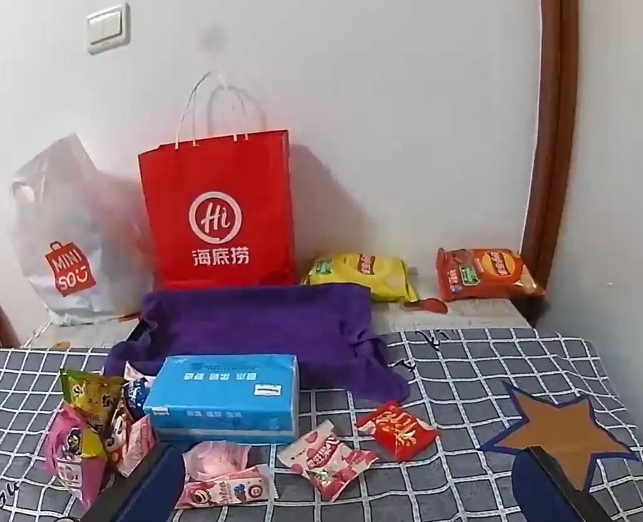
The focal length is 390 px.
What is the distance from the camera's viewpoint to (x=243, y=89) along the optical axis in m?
0.604

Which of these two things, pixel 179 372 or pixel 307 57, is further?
pixel 307 57

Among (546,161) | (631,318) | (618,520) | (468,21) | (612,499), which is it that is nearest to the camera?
(618,520)

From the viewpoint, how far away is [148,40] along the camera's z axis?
55.2cm

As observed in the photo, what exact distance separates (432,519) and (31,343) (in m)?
0.688

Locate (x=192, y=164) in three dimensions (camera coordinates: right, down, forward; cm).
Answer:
(-19.1, -14.9, 54.5)

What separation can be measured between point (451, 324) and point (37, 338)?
72.2 centimetres

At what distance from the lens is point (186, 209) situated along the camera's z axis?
22.61 inches

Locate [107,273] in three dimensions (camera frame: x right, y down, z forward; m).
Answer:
(-0.351, 0.006, 0.568)

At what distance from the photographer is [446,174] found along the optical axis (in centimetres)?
67.4

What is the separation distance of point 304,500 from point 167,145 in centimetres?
54.7

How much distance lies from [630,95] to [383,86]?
40.4 centimetres

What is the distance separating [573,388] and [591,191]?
1.131ft

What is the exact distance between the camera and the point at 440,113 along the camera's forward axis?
0.629 meters

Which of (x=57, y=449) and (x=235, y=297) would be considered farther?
(x=235, y=297)

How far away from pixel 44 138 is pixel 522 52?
911mm

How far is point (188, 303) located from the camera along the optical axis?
1.981 feet

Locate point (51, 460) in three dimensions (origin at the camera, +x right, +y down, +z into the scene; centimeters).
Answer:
(-26.0, 16.9, 26.2)

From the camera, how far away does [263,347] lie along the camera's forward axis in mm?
513

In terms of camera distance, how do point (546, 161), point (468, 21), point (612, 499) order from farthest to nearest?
point (546, 161) → point (468, 21) → point (612, 499)

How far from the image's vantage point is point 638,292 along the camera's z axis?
418 mm

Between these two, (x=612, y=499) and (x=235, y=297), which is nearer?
(x=612, y=499)

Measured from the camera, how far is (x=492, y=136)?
643mm
